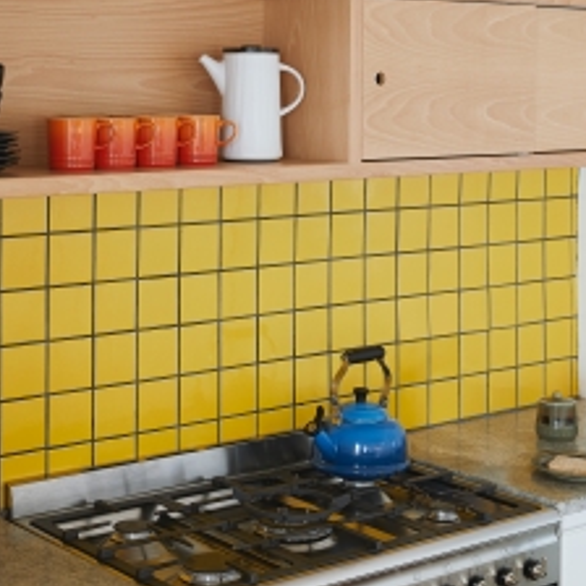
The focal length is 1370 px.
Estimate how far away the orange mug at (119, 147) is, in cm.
257.6
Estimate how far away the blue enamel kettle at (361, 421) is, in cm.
297.3
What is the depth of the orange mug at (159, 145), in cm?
261.9
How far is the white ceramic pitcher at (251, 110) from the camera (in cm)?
278.1
